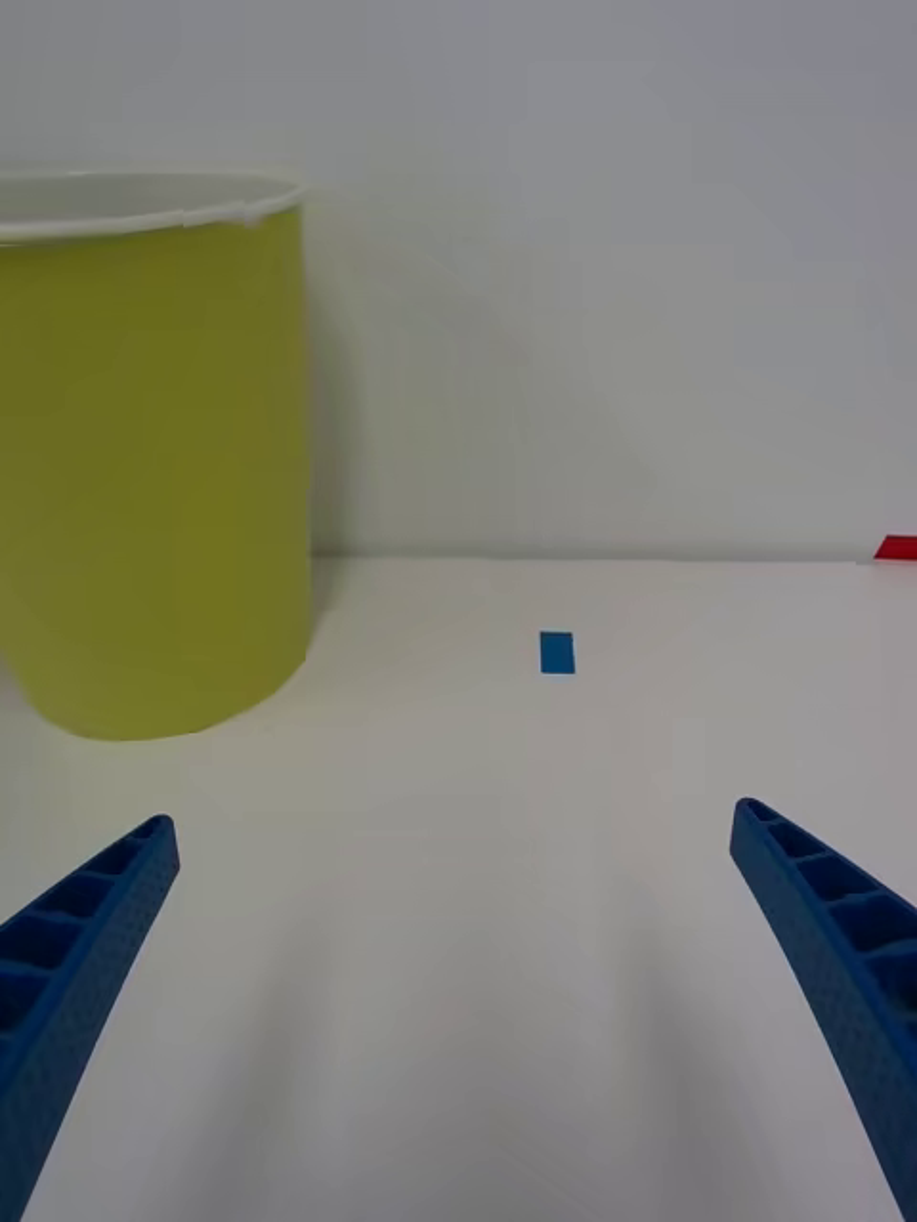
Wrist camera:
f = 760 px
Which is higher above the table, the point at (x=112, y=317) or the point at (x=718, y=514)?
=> the point at (x=112, y=317)
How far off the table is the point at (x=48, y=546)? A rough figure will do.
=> roughly 0.12 meters
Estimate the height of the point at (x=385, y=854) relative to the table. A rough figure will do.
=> roughly 0.00 meters
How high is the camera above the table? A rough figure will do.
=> roughly 0.26 meters
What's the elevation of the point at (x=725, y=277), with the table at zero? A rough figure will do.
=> roughly 0.18 meters
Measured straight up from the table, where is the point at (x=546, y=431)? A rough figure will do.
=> roughly 0.09 meters
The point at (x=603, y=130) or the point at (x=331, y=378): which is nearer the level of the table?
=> the point at (x=331, y=378)
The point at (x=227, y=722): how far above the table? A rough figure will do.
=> roughly 0.00 meters
